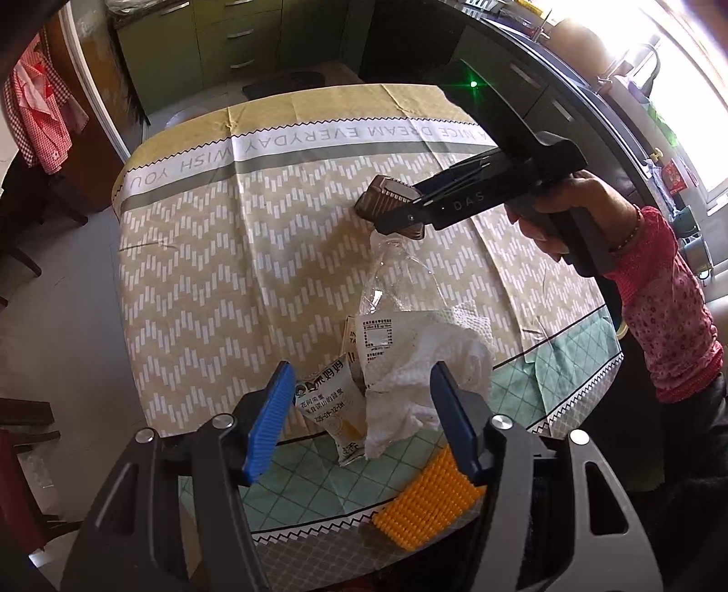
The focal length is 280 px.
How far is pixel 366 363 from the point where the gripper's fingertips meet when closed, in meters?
0.05

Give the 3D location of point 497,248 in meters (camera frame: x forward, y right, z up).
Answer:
(0.296, 0.157, 0.058)

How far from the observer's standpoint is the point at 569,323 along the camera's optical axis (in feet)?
0.96

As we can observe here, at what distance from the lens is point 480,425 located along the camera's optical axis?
0.08m

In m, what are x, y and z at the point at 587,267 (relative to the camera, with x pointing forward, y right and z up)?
(0.184, 0.196, 0.027)

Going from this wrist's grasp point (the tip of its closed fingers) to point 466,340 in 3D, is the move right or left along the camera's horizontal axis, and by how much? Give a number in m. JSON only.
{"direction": "right", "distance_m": 0.069}

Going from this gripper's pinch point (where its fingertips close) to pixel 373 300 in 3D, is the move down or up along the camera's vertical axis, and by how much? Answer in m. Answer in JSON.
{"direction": "up", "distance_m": 0.033}

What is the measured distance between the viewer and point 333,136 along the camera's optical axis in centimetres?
30.3

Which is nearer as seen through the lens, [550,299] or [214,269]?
[214,269]

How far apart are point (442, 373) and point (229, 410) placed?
0.599ft

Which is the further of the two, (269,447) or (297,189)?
(297,189)

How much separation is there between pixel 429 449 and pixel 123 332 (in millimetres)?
311

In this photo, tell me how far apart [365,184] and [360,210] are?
0.06 metres

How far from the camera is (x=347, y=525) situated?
18.8 cm

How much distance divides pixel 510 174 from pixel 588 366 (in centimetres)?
30.7

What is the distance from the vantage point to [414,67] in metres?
0.93

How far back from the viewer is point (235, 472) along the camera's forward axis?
0.208 feet

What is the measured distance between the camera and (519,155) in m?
0.15

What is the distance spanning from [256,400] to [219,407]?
0.478 feet

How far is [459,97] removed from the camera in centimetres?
13.8

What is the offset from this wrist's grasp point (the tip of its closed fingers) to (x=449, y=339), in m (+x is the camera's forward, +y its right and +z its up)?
(0.046, 0.058, 0.008)

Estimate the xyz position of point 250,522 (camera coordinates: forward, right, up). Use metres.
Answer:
(0.174, -0.098, -0.198)

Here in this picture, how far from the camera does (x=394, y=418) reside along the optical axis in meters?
0.16

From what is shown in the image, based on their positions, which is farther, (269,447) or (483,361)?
(483,361)

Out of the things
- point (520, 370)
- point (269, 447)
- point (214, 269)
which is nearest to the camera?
point (269, 447)

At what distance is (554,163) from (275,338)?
250 millimetres

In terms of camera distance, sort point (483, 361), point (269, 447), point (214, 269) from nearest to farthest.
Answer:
point (269, 447)
point (483, 361)
point (214, 269)
